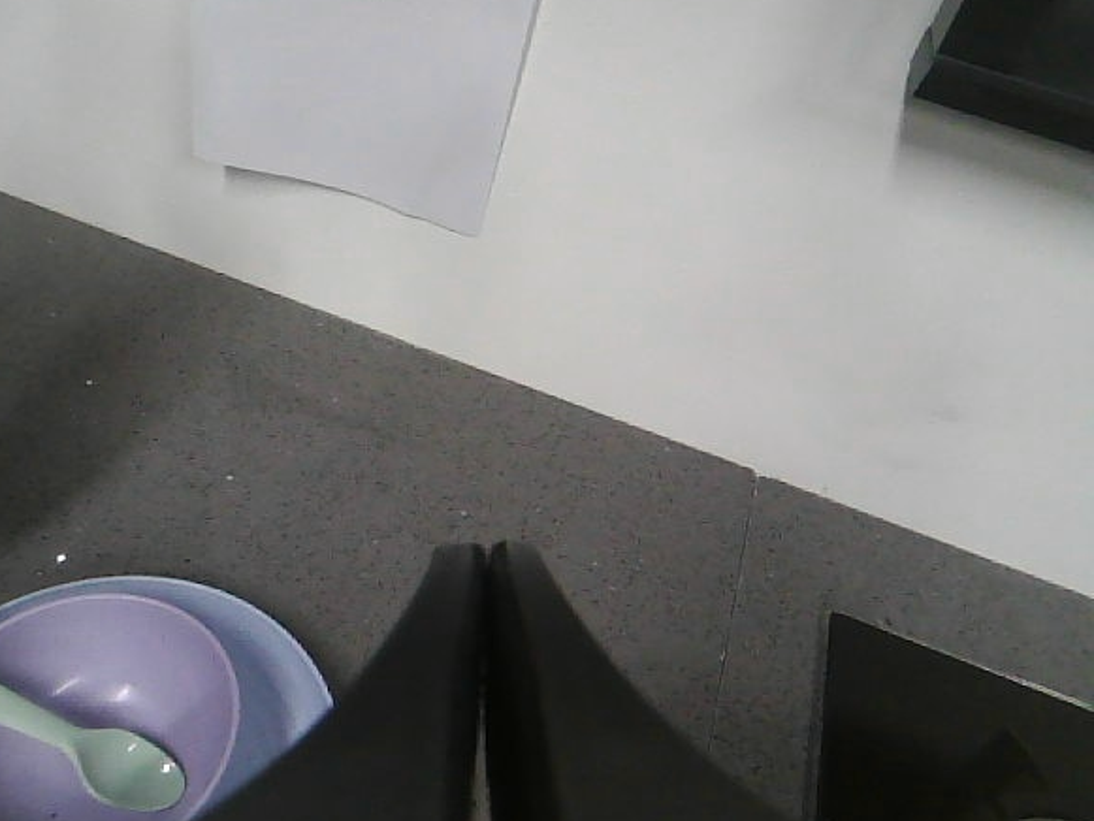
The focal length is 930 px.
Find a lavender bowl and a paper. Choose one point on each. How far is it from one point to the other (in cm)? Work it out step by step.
Lavender bowl: pixel (125, 661), depth: about 47.0 cm
Paper: pixel (354, 74), depth: about 58.7 cm
Difference across the image: about 34.7 cm
Depth difference = 58.7 - 47.0 = 11.7 cm
Straight-line distance = sqrt(difference across the image^2 + depth difference^2) = sqrt(34.7^2 + 11.7^2) = 36.6 cm
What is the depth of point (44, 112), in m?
0.706
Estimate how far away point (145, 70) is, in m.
0.652
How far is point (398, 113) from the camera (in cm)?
59.6
